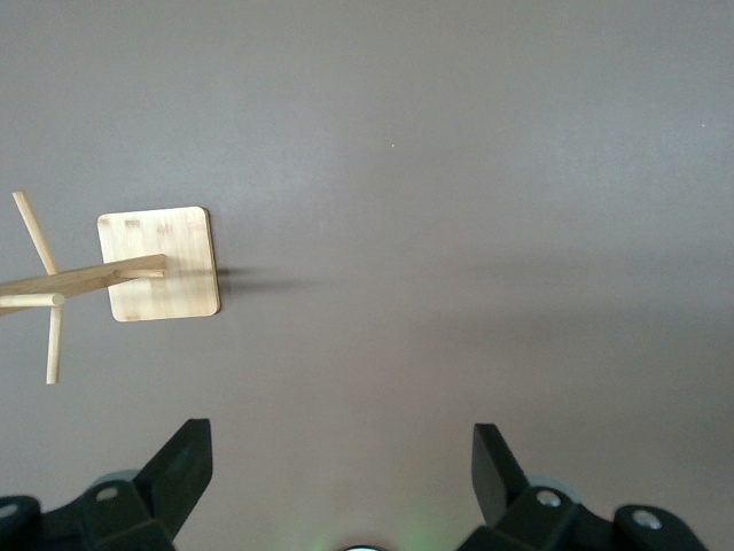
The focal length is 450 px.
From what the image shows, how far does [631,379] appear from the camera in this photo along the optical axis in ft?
2.204

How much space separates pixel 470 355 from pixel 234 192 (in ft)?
1.385

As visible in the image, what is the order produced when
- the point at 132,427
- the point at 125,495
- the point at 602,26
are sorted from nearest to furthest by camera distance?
the point at 125,495
the point at 602,26
the point at 132,427

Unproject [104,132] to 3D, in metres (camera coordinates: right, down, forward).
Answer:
(-0.378, -0.210, 0.627)

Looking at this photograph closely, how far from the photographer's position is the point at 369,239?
2.116 ft

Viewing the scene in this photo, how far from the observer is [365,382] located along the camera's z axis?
0.678 metres

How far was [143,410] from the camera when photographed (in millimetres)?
691

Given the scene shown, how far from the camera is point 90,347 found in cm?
67.6

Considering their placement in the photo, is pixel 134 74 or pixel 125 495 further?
pixel 134 74

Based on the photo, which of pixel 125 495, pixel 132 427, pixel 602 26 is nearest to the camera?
pixel 125 495

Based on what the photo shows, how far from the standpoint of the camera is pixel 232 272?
2.150 ft

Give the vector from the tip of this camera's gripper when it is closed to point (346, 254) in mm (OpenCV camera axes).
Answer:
(-24, -100, 484)

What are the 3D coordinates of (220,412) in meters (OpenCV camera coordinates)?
(-0.233, 0.206, 0.689)

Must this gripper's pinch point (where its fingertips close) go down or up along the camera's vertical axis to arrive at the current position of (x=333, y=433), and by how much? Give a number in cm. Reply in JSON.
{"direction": "down", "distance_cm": 17.6}

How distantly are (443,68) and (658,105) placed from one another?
30.4cm

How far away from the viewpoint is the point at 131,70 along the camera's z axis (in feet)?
2.013

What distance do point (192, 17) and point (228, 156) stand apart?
190 millimetres

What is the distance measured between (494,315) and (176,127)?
532mm

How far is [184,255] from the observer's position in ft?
2.112

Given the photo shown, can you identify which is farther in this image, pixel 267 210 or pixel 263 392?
pixel 263 392

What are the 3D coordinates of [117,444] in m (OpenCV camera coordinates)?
(-0.402, 0.261, 0.700)

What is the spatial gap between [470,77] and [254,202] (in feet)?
1.148

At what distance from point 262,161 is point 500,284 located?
387 millimetres

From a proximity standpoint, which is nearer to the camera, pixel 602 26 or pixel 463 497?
pixel 602 26

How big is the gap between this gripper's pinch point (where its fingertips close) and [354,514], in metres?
0.633

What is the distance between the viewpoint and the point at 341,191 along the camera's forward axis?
0.635 m

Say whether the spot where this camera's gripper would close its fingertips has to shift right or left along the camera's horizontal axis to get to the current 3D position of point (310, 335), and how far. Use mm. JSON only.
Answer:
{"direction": "left", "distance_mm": 80}
